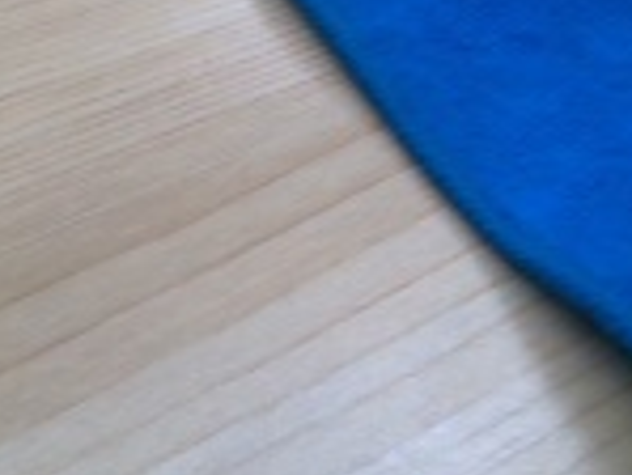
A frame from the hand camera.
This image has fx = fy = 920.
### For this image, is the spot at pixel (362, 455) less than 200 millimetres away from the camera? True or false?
True

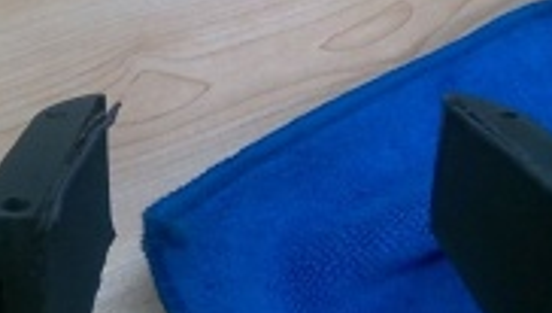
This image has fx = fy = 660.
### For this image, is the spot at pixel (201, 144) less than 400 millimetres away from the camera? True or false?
True

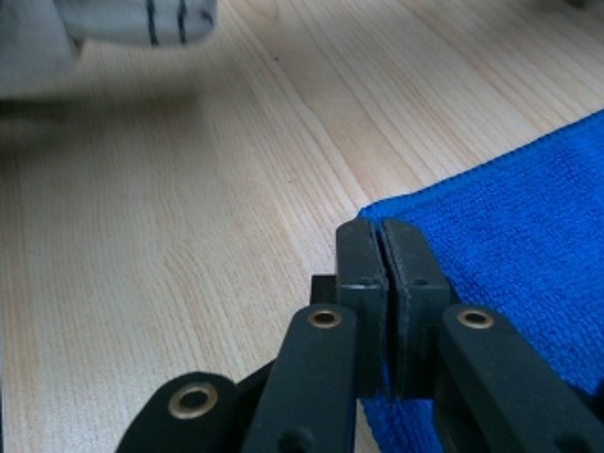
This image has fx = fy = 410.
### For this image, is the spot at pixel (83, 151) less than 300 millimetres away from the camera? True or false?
True

